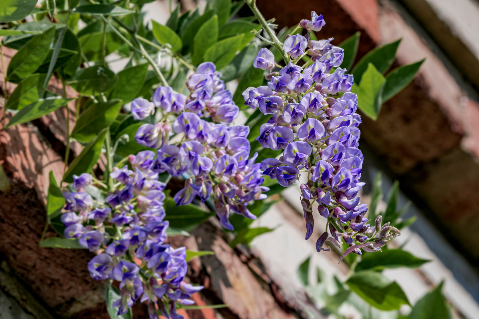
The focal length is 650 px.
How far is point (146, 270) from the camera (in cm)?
37.1
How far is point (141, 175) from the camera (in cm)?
37.7
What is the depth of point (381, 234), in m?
0.31
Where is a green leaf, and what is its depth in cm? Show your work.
Location: (389, 260)
Opposite edges: (356, 265), (430, 260)
Size in the image = √((430 - 356)² + (265 - 260)²) = 74 px
True size ≈ 6.0 cm
Depth = focal length × true size / size in the image = 650 × 6.0 / 74 = 52.7 cm
